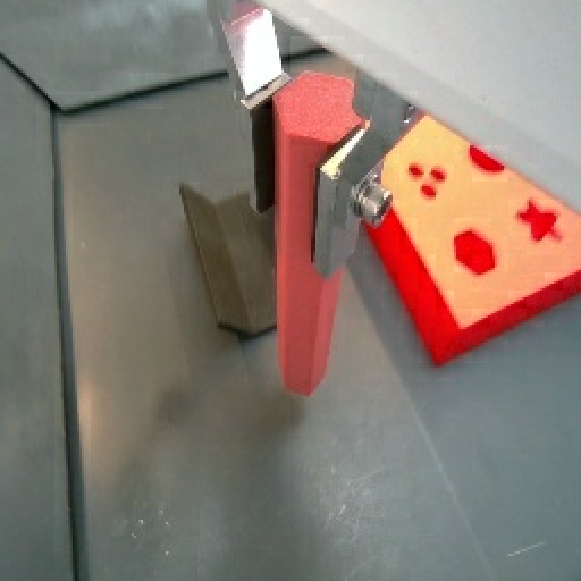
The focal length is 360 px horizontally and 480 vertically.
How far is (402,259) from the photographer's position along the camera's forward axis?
304 mm

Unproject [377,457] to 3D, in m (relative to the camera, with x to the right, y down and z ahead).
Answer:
(0.069, 0.092, 0.260)

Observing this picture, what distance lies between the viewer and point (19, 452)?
22.5cm

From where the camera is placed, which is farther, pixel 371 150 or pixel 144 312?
pixel 144 312

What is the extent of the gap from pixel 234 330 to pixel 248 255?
2.69 inches

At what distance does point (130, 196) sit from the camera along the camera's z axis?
1.191 ft

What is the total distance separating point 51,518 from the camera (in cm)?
22.0

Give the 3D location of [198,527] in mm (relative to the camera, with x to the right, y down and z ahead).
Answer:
(-57, 120, 236)

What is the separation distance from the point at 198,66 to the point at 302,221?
371 millimetres

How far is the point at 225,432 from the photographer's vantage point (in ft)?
0.867

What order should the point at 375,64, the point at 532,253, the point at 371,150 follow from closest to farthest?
the point at 375,64 → the point at 371,150 → the point at 532,253

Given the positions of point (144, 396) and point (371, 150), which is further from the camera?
point (144, 396)

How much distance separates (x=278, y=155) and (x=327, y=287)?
0.061 meters

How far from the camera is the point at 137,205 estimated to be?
1.176ft

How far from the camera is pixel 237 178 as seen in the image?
37.9 centimetres

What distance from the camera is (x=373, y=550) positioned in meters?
0.234

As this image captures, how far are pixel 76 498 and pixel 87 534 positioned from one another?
0.021 m

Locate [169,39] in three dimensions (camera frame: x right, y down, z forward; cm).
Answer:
(-14.2, -23.3, 43.6)

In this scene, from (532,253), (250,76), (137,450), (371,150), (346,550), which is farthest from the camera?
(532,253)

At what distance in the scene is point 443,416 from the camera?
0.274m

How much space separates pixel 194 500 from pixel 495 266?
0.859 feet

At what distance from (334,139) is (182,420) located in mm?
205

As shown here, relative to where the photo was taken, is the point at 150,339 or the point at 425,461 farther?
the point at 150,339
